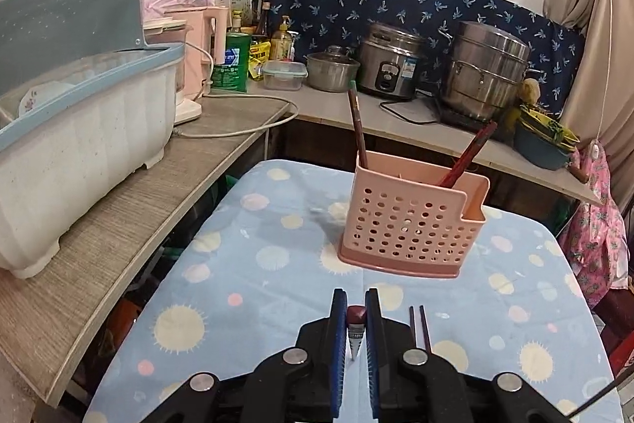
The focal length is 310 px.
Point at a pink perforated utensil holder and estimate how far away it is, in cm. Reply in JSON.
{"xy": [408, 225], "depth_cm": 38.2}
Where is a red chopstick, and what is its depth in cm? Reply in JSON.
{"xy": [485, 134], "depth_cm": 36.8}
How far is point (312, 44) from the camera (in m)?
1.200
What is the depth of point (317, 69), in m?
0.927
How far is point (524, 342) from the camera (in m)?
0.353
